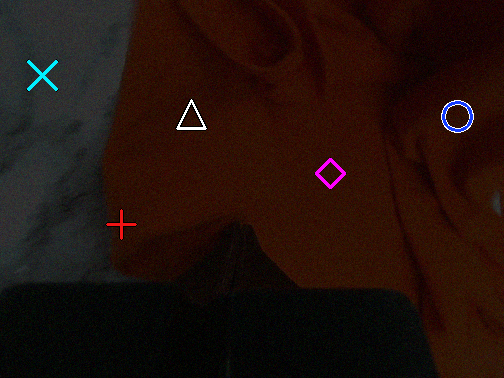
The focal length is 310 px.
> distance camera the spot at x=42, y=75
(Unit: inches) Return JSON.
{"answer_in": 4.3}
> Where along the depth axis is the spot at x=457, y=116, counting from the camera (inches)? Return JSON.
{"answer_in": 7.0}
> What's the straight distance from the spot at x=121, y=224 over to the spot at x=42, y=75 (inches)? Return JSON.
{"answer_in": 2.4}
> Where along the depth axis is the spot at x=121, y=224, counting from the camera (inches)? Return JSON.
{"answer_in": 4.5}
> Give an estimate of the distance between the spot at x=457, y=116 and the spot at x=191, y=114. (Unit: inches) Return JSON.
{"answer_in": 6.0}
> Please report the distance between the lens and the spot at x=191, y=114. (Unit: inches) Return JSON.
{"answer_in": 5.3}
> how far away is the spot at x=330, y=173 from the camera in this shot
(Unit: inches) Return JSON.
{"answer_in": 7.0}
